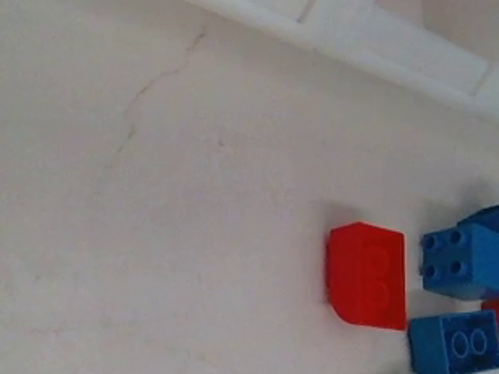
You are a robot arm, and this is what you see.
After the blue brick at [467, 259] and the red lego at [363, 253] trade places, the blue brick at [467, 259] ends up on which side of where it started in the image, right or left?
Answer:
left
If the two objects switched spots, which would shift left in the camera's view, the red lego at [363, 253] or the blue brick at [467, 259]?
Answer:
the blue brick
